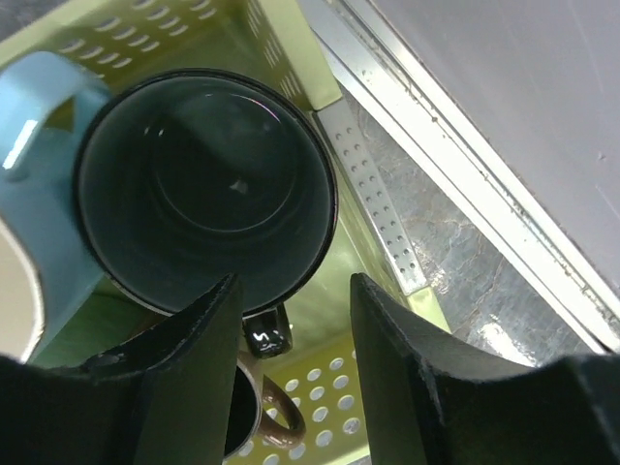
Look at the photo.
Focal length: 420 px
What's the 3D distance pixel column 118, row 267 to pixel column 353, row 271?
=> roughly 14 cm
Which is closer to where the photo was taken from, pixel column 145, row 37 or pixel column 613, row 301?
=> pixel column 145, row 37
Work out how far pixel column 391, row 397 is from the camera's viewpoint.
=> roughly 8 cm
